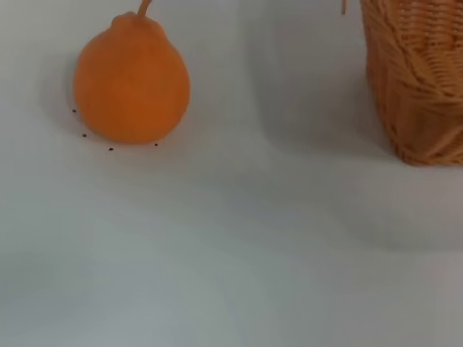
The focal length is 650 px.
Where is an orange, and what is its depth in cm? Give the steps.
Position in the image: (131, 84)
Endpoints: (101, 32), (159, 140)
Span in the image = √((159 − 101)² + (140 − 32)²) = 123 px
Actual span ≈ 8.3 cm
Distance = focal length × actual span / span in the image = 650 × 8.3 / 123 = 43.9 cm
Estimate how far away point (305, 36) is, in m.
0.557
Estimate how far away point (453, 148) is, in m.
0.450
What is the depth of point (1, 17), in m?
0.559
